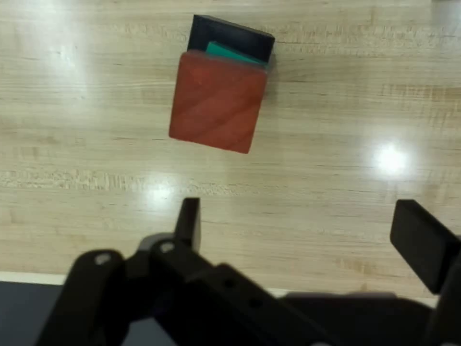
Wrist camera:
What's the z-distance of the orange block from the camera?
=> Approx. 20 centimetres.
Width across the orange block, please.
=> Approx. 5 centimetres.
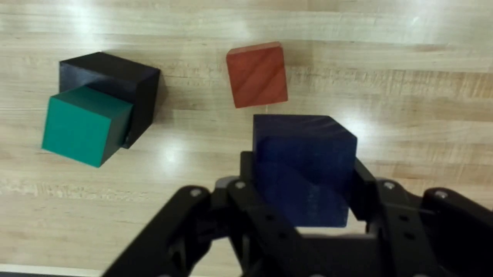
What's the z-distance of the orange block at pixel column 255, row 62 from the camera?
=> Approx. 24 centimetres.
